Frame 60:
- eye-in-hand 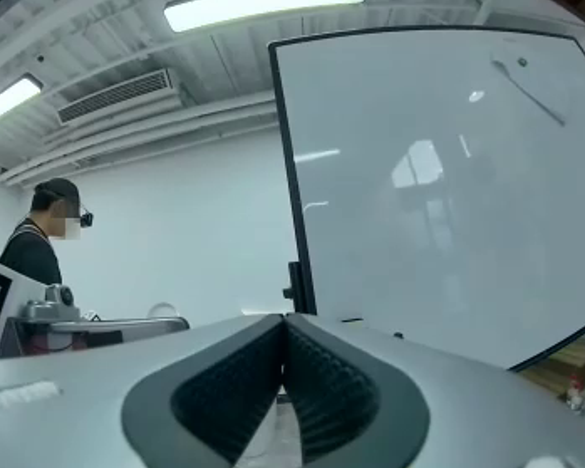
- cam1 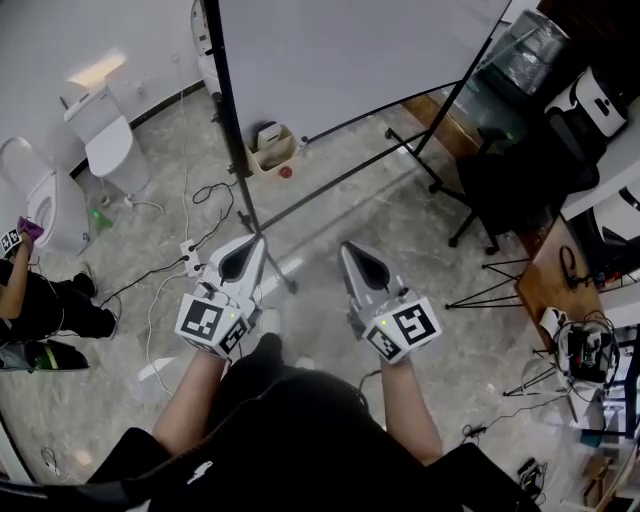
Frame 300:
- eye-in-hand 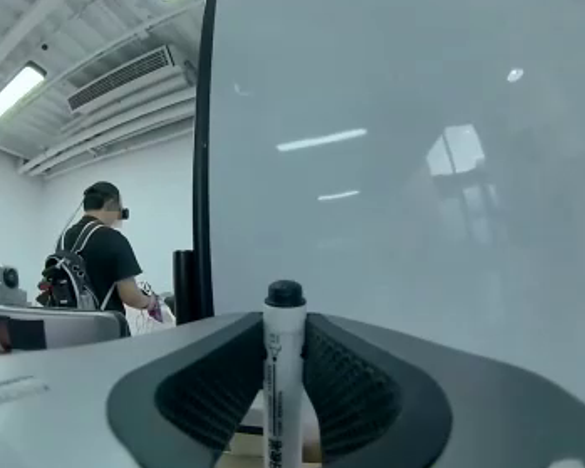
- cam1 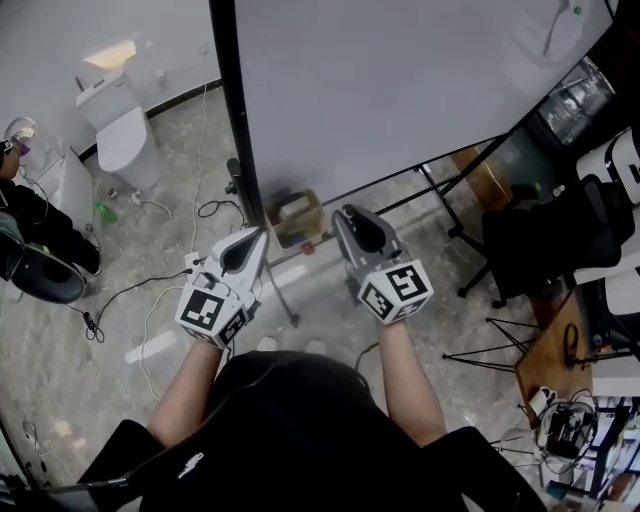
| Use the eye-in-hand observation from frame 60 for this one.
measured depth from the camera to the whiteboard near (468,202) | 0.48 m |
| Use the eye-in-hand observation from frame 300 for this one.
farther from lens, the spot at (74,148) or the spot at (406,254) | the spot at (74,148) |
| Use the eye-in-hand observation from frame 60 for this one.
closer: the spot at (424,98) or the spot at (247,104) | the spot at (424,98) |
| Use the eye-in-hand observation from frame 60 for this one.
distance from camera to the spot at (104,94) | 1.81 m |
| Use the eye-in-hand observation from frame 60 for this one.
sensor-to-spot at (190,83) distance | 2.13 m |
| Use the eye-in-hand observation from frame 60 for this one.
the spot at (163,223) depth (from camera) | 2.62 m |
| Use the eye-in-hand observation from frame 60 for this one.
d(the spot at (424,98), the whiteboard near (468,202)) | 0.27 m |
